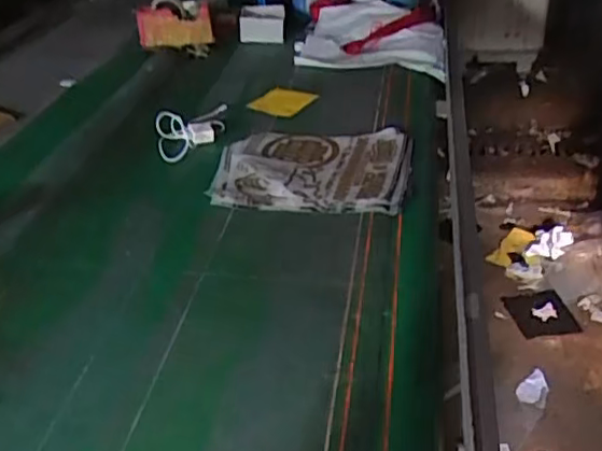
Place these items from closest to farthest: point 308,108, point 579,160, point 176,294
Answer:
point 176,294
point 308,108
point 579,160

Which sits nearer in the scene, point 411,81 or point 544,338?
point 411,81

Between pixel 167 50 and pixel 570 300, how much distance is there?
4.776 feet

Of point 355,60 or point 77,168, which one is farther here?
point 355,60

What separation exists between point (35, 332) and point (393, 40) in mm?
1186

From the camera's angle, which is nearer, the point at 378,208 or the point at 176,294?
the point at 176,294

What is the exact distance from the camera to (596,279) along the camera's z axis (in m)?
2.157

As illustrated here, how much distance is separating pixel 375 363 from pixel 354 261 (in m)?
0.196

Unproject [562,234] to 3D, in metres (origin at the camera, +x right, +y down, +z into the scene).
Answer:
(0.951, 0.032, 2.362)

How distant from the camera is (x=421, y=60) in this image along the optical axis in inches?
62.66

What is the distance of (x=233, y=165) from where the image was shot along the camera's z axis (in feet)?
3.881

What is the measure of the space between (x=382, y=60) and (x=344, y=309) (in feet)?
3.023

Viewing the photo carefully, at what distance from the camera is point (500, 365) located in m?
1.868

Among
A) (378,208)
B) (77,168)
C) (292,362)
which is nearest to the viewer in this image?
(292,362)

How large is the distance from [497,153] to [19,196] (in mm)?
2064

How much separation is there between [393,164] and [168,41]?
2.677 ft

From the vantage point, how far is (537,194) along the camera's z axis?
2.602 metres

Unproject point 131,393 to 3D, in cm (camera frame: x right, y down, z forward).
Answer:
(-19.9, 19.8, 76.6)

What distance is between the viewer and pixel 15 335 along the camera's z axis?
87.5 cm

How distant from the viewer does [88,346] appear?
84.0 cm

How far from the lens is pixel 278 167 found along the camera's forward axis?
1166 millimetres

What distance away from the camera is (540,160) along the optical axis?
8.460 ft

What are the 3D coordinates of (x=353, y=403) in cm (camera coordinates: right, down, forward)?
(6.0, 20.1, 73.0)
